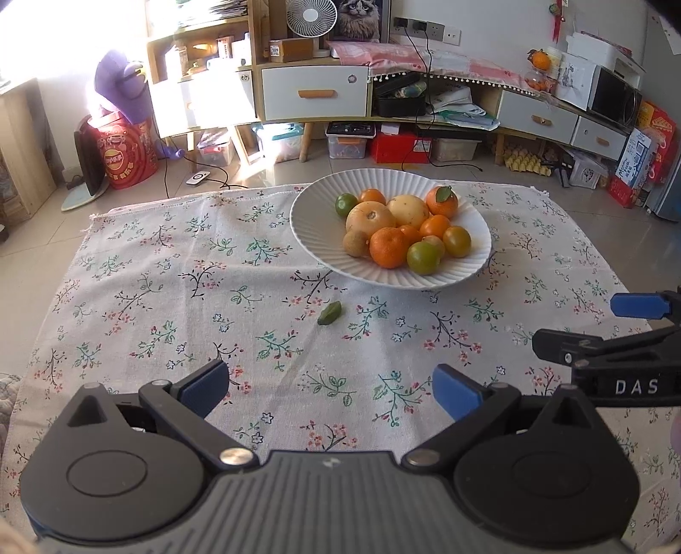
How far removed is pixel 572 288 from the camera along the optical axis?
1.006ft

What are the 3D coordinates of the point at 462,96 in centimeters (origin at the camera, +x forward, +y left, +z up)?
(99.5, -51.5, 76.3)

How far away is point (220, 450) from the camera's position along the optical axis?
61 millimetres

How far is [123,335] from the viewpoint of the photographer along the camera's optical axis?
0.862ft

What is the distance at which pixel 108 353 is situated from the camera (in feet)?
0.814

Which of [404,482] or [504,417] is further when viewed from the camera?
[504,417]

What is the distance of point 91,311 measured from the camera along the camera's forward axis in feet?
0.909

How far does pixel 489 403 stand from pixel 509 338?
218mm

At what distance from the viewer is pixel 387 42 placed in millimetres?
978

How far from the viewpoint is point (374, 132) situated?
1057 millimetres

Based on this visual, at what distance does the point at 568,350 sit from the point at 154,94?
1248mm

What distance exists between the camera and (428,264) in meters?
0.266

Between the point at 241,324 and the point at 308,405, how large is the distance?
9.9 centimetres

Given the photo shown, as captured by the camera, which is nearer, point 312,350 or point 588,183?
point 312,350

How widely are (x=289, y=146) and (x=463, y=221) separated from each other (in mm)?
978

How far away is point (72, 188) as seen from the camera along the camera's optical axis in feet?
3.751

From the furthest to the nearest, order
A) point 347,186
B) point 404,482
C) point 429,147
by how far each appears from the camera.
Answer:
point 429,147
point 347,186
point 404,482

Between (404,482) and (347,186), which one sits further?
(347,186)

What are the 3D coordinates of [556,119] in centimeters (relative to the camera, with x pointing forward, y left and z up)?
(97.7, -99.8, 76.0)

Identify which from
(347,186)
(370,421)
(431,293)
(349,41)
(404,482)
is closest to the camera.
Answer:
(404,482)

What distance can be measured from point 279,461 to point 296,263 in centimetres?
28.4

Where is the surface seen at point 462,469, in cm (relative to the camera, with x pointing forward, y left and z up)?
(5.1, -2.6, -3.5)

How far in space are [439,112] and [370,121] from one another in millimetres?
270
